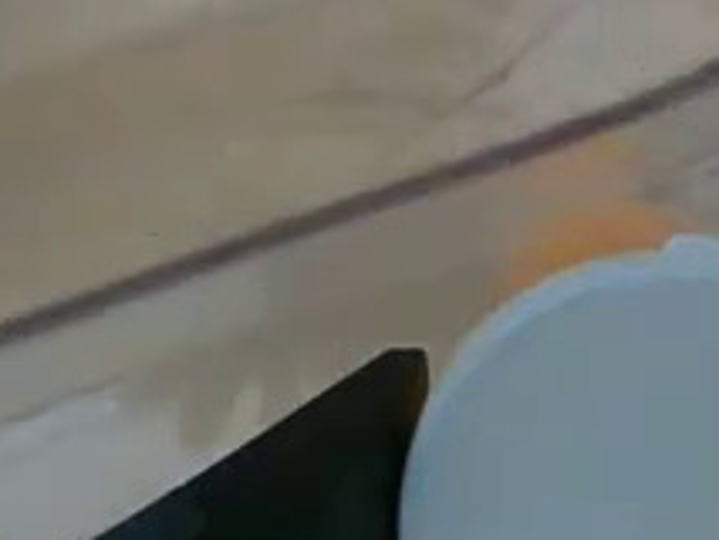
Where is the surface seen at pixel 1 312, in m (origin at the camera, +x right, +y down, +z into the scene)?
(-0.064, 0.007, 0.213)

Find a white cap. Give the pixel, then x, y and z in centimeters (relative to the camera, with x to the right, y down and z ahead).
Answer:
(676, 504), at (2.4, 1.8, 8.2)

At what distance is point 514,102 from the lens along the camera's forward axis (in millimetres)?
193

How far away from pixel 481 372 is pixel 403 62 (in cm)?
12.1

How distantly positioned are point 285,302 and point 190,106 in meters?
0.04

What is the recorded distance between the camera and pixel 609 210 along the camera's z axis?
0.625ft

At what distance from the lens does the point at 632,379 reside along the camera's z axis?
8.2cm

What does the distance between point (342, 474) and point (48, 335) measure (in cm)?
14.2

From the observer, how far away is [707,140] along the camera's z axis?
18.6 centimetres

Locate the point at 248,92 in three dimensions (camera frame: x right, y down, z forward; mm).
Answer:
(-19, -32, 202)

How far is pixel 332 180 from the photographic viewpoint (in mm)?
200

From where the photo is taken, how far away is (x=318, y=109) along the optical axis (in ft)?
0.66

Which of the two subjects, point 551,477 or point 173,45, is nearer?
point 551,477

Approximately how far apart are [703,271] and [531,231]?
112mm

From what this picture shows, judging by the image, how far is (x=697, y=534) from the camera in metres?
0.08

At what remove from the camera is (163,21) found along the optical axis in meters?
0.20

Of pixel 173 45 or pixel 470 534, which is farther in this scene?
pixel 173 45

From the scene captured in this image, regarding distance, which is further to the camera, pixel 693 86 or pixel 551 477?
pixel 693 86
